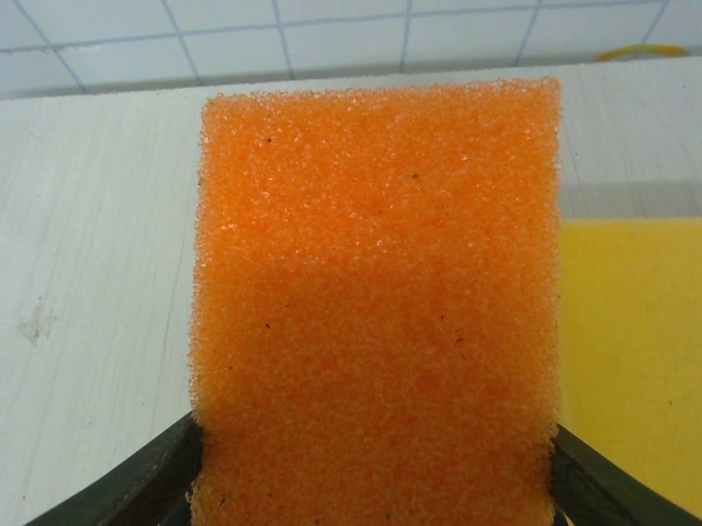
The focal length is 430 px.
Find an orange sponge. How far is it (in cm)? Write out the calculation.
Location: (373, 297)
Opposite edges: (195, 300), (555, 303)
Apparent span = √((555 − 195)² + (303 − 300)²) = 360 px
True span ≈ 6.5 cm
Depth = focal length × true span ÷ apparent span = 430 × 6.5 ÷ 360 = 7.8 cm
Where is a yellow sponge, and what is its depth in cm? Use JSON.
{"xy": [631, 351], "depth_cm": 11.2}
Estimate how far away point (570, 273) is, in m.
0.121
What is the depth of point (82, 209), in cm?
16.9
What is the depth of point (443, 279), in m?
0.072
